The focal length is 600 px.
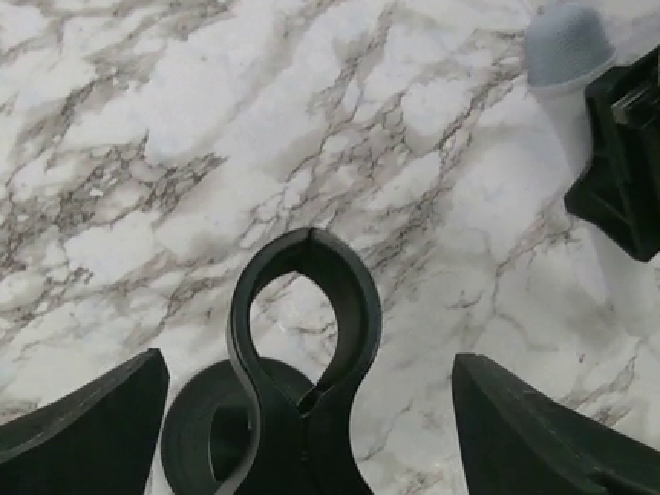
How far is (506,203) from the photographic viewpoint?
0.471 meters

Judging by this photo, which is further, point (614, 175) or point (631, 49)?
point (631, 49)

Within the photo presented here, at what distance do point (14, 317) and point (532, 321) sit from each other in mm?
357

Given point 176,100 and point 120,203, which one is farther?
point 176,100

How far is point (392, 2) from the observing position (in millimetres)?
510

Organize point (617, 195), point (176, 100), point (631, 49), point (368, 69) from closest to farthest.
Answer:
point (617, 195) → point (176, 100) → point (368, 69) → point (631, 49)

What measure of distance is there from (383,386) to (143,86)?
274mm

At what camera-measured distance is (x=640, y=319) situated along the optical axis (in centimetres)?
42.8

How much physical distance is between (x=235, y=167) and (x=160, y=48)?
108mm

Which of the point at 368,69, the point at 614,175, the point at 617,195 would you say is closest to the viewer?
the point at 614,175

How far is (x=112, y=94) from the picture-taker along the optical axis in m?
0.436

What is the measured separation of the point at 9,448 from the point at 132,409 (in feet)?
0.123

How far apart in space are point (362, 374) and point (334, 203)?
28.8cm

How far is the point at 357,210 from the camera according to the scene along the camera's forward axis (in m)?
0.445

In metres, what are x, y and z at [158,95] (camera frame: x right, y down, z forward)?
(-0.124, -0.109, 0.443)

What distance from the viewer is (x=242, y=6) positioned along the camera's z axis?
480 mm

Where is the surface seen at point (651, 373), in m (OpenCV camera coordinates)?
(0.248, 0.097, 0.450)

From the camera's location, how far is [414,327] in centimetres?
42.5

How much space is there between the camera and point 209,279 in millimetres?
408

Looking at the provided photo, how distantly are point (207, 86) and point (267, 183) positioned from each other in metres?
0.086

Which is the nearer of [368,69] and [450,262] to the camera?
[450,262]

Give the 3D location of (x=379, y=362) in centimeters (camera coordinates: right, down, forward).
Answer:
(3.4, 8.0, 41.2)

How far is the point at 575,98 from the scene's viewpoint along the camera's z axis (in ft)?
1.079
